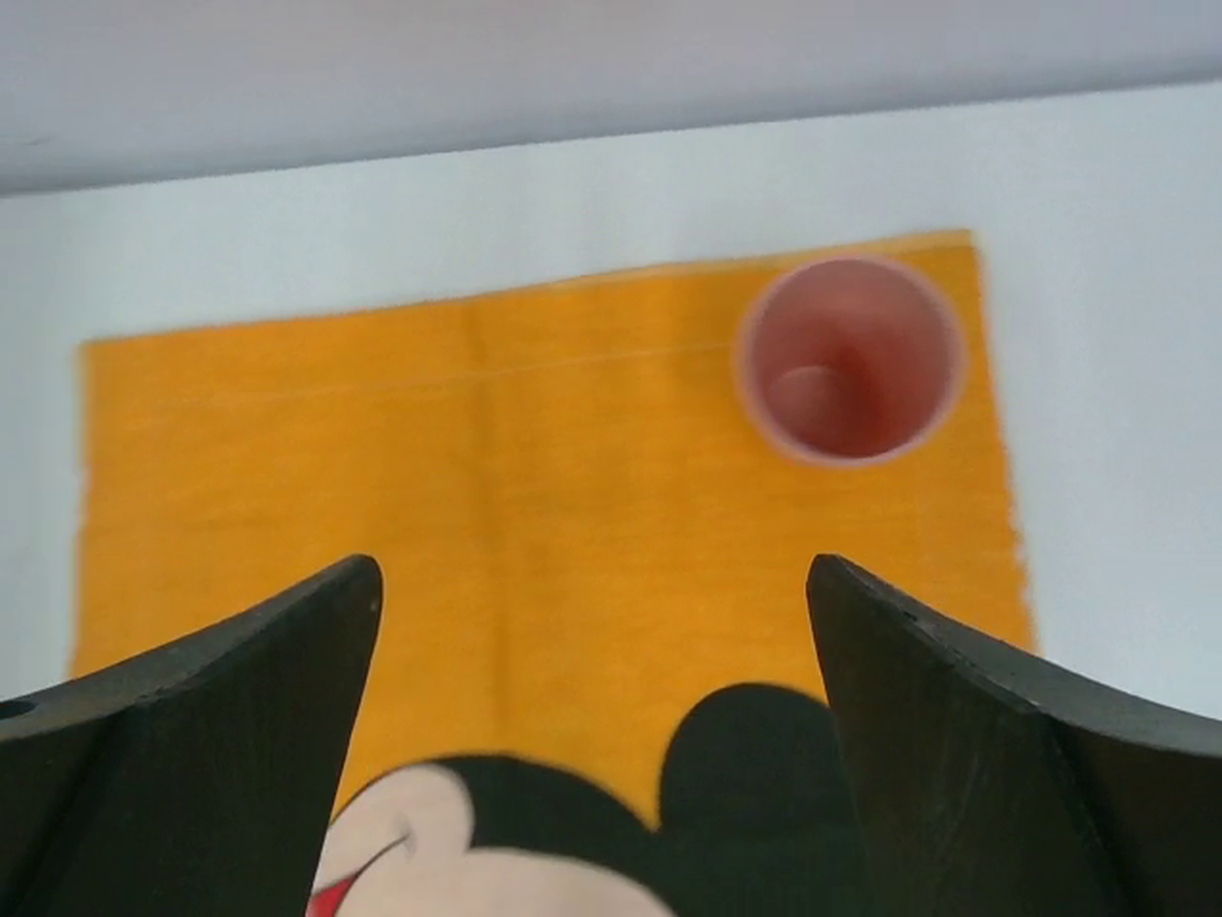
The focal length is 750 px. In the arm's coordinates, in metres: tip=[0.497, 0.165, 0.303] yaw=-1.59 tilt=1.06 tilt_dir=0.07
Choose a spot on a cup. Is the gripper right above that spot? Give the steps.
Cup: pixel (850, 363)
Going straight down, the gripper lands at: (671, 588)
Error right in the picture: about 0.100 m
Error up in the picture: about 0.121 m
Picture right, in the arm's axes = (cos(yaw), sin(yaw)) = (cos(-1.59), sin(-1.59)) = (-0.019, -1.000)
Picture up, in the arm's axes = (-sin(yaw), cos(yaw)) = (1.000, -0.019)
Move = error right * picture right + error up * picture up = 0.100 * (-0.019, -1.000) + 0.121 * (1.000, -0.019) = (0.119, -0.102) m
New position = tip + move = (0.497, 0.165) + (0.119, -0.102) = (0.616, 0.063) m
Length of the move = sqrt(0.119^2 + (-0.102)^2) = 0.157 m
Lined up (within 0.02 m)? 0.157 >= 0.02, so no
